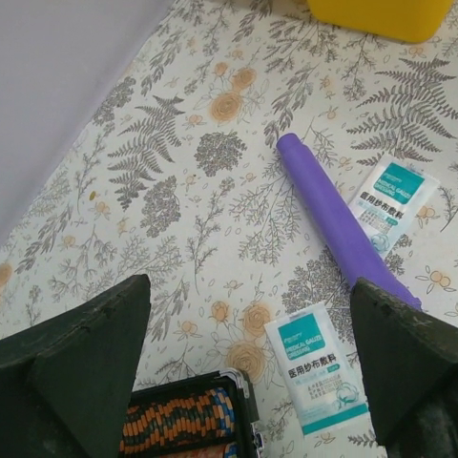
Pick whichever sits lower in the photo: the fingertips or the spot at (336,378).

the spot at (336,378)

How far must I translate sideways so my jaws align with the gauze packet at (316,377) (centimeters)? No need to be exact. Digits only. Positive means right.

6

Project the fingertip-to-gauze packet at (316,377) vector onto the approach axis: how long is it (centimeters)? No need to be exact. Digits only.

5

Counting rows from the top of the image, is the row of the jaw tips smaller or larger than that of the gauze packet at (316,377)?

smaller

